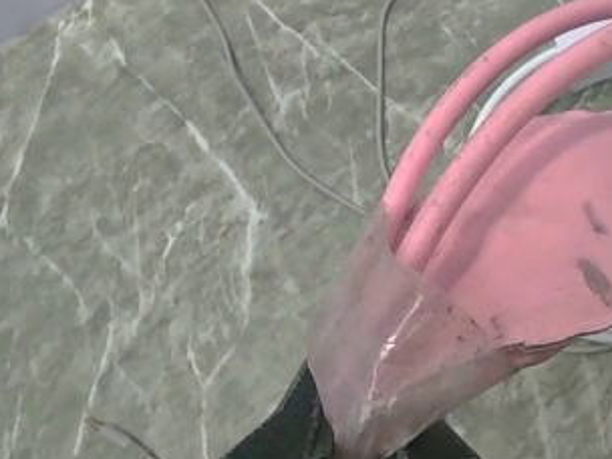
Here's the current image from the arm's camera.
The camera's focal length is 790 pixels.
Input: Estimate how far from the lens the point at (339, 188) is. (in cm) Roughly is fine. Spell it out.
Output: fifty centimetres
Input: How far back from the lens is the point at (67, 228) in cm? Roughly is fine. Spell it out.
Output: fifty-five centimetres
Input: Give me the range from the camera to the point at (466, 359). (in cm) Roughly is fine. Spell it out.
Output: ten centimetres
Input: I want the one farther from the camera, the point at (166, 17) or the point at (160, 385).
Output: the point at (166, 17)
